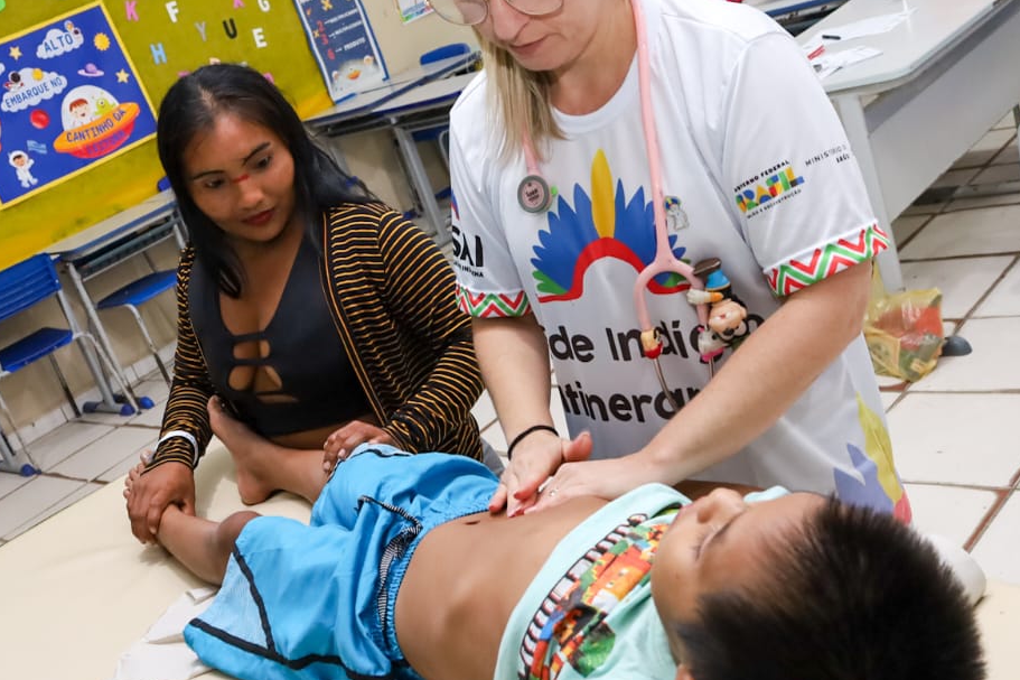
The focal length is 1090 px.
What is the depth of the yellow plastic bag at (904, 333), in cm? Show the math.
Edge pixels: (879, 271), (878, 374)
Physical size ~ 29.8 cm
Size in pixels = sqrt((879 - 878)**2 + (374 - 271)**2) = 103 px
Depth = focal length * physical size / size in pixels = 1090 * 29.8 / 103 = 315.4 cm
